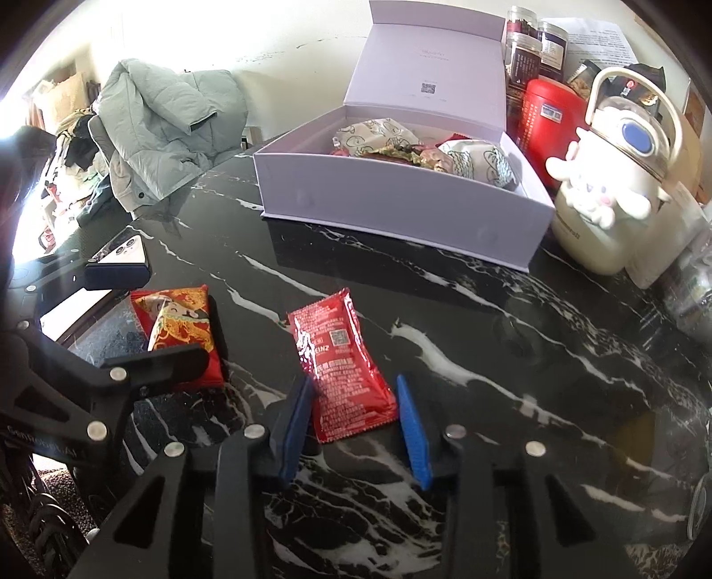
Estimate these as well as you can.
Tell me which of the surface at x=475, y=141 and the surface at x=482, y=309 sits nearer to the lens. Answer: surface at x=482, y=309
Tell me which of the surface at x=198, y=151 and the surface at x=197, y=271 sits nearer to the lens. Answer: surface at x=197, y=271
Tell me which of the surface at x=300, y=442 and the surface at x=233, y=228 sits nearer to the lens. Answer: surface at x=300, y=442
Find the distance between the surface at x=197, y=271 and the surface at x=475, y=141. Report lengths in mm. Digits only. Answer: 274
